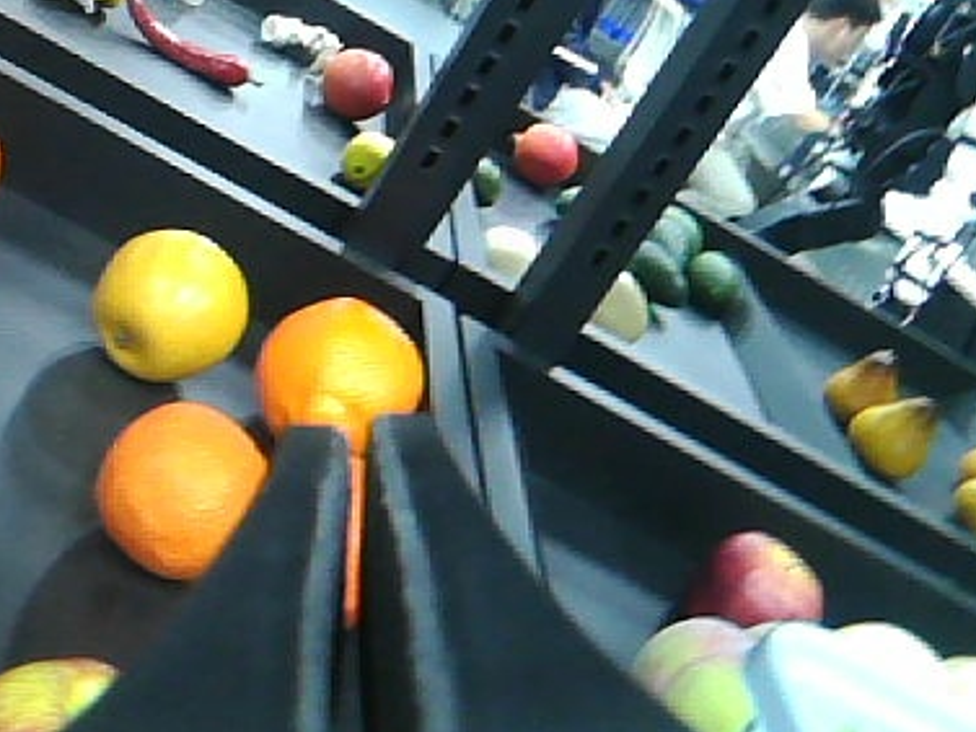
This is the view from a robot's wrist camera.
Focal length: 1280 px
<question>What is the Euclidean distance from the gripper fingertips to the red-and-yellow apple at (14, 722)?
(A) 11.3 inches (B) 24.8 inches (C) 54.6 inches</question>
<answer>(A)</answer>
